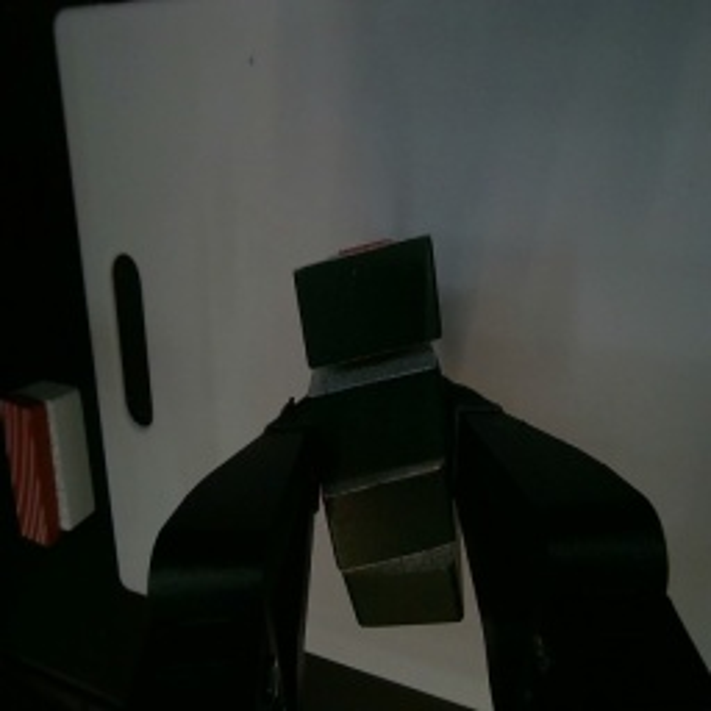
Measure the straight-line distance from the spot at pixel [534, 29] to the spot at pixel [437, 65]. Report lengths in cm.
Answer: About 4.1 centimetres apart.
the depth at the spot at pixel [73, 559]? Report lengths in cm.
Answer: The spot at pixel [73, 559] sits about 34.3 centimetres away.
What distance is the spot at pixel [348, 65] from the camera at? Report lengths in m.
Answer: Somewhere near 0.207 metres.
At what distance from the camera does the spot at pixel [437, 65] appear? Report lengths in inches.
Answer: It's 7.6 inches away.
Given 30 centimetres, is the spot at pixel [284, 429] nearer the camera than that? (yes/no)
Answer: Yes
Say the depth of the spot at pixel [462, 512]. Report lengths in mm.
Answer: Depth: 119 millimetres.
